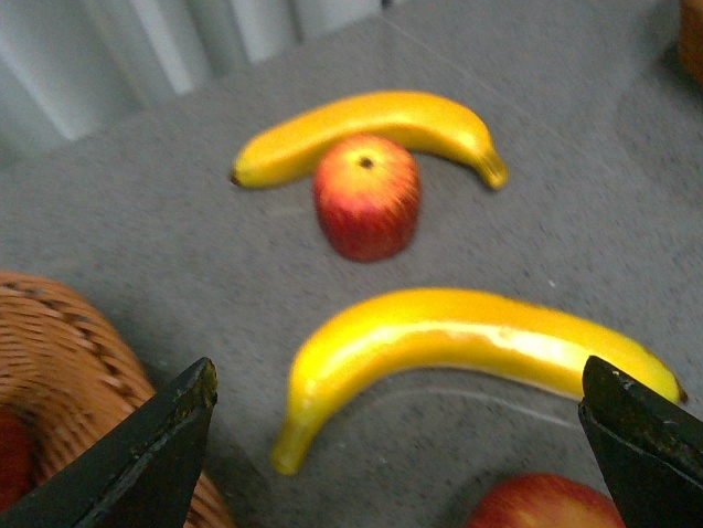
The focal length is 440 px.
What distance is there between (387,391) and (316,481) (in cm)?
5.7

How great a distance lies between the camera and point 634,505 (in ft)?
0.269

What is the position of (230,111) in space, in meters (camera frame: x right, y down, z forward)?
(-0.110, -0.138, 0.399)

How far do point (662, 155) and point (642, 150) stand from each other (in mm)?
13

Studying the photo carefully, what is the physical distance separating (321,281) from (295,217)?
0.060 m

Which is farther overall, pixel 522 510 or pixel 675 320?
pixel 675 320

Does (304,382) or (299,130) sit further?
(299,130)

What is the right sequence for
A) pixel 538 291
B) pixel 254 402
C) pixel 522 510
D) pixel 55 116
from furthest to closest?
pixel 55 116
pixel 538 291
pixel 254 402
pixel 522 510

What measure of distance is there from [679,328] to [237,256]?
0.872ft

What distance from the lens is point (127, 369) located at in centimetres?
18.2

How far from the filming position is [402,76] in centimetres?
39.8

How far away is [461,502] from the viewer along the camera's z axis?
0.658 ft

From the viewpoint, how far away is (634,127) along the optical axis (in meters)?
0.329

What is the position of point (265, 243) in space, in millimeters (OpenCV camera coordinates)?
(-59, -14, 302)

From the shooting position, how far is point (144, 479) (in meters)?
0.071

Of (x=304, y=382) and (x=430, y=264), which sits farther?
(x=430, y=264)

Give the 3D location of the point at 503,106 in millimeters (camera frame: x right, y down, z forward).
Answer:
(124, -128, 359)

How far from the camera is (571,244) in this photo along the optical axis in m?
0.275

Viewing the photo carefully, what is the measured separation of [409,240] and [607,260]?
12.0cm

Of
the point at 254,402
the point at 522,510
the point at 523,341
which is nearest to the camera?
the point at 522,510

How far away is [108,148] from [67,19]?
102 mm

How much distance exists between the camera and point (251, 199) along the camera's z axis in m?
0.329

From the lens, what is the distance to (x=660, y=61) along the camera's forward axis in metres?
0.370
